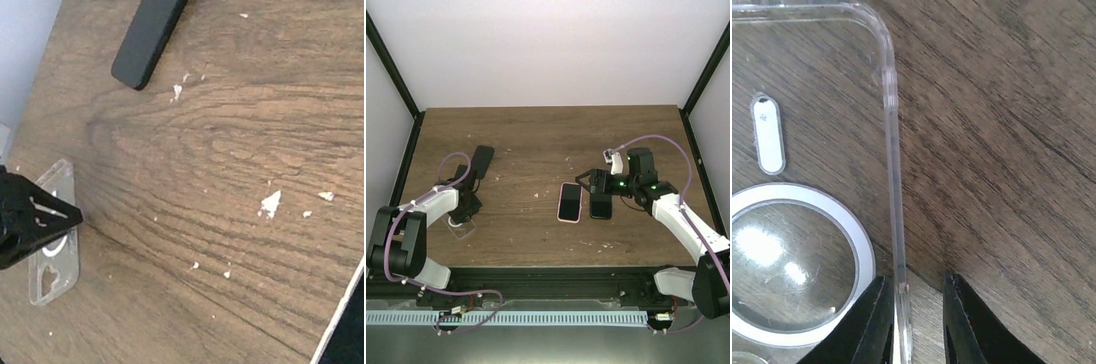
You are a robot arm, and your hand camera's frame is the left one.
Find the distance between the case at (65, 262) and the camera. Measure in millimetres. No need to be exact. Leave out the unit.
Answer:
504
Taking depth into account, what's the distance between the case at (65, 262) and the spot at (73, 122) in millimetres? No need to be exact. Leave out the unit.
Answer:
170
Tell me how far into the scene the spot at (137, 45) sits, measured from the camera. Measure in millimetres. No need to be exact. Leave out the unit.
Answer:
497
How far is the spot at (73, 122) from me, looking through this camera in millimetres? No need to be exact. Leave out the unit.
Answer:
582
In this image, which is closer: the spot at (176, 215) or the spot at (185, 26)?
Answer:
spot at (176, 215)
